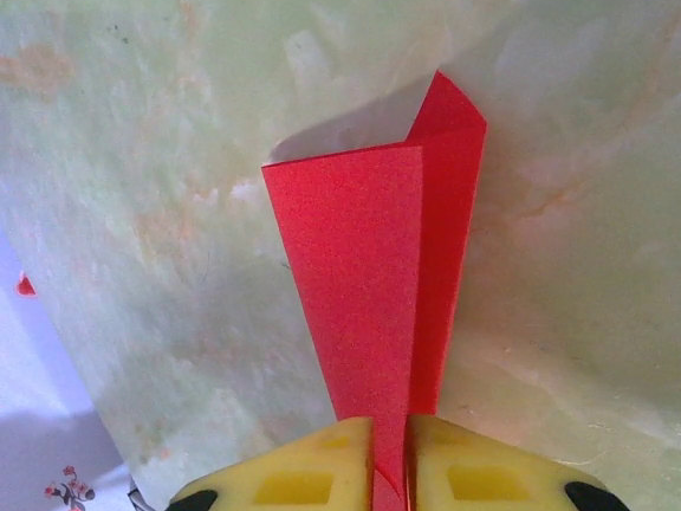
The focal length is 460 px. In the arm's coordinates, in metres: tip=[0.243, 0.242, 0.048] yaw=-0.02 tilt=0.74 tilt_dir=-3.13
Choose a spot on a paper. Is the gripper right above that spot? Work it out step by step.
Paper: pixel (374, 220)
Where the gripper would land: (484, 353)
Gap right in the image ≈ -0.025 m
Gap up in the image ≈ 0.034 m
Image right, in the arm's axes = (cos(yaw), sin(yaw)) = (cos(-0.02), sin(-0.02)) = (1.000, -0.020)
Image up, in the arm's axes = (-sin(yaw), cos(yaw)) = (0.020, 1.000)
Move = gap right · image right + gap up · image up = -0.025 · (1.000, -0.020) + 0.034 · (0.020, 1.000) = (-0.024, 0.035) m
Target = tip + move = (0.243, 0.242) + (-0.024, 0.035) = (0.219, 0.277) m
Length of the move = √((-0.024)² + 0.035²) = 0.042 m
Lined up (within 0.02 m)? 0.042 ≥ 0.02, so no
